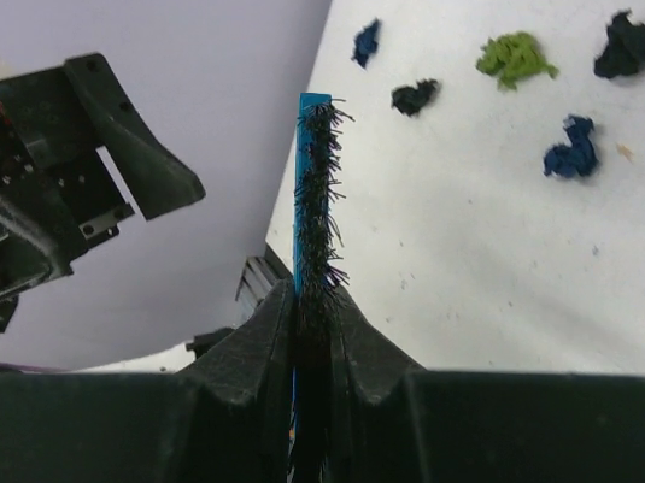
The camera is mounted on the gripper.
Any idea how far the surface at (373, 48) is from the surface at (567, 190)? (Unit: inches) Digits only. Answer: 13.1
Depth to the surface at (264, 325), please. (Unit: inches) Digits only. Answer: 4.2
Distance of the surface at (567, 190) from the lens? (Unit: inches) Digits only. Answer: 13.3
Tell me the distance from the viewpoint to the surface at (373, 48). (Unit: inches) Digits only. Answer: 22.7
The surface at (397, 149) and the surface at (274, 189): how much farther off is the second one? (Unit: inches) Digits only. Answer: 12.6
how far is the surface at (264, 325) from the surface at (53, 287) in real life
(Unit: inches) Digits only. Answer: 30.0
So how far away from us is the surface at (53, 287) in this picture? (Unit: inches) Digits only. Answer: 29.3
